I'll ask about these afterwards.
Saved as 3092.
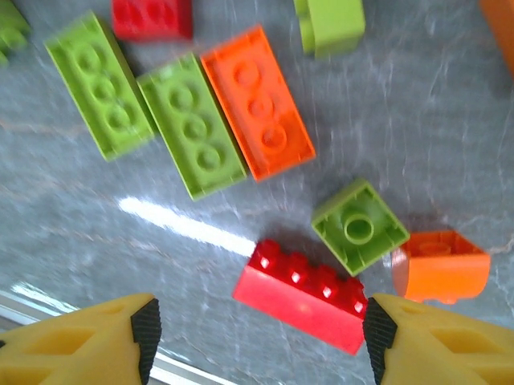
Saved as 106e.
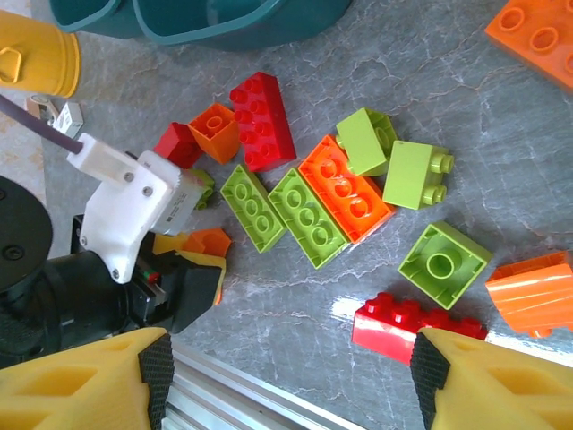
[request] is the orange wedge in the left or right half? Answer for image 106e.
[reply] Right
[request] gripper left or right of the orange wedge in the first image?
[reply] Left
